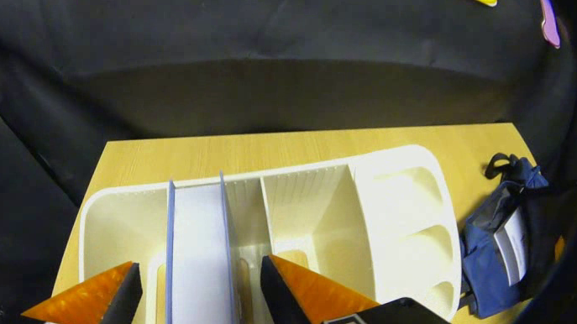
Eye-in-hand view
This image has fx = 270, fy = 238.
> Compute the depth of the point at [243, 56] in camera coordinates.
Estimated at 37.7 cm.
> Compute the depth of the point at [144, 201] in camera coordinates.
Estimated at 21.6 cm.
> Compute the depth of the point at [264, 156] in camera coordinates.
Estimated at 48.5 cm.
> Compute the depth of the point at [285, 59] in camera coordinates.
Estimated at 39.1 cm.
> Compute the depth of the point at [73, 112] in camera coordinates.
Estimated at 39.7 cm.
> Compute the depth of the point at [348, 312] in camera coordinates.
Estimated at 9.2 cm.
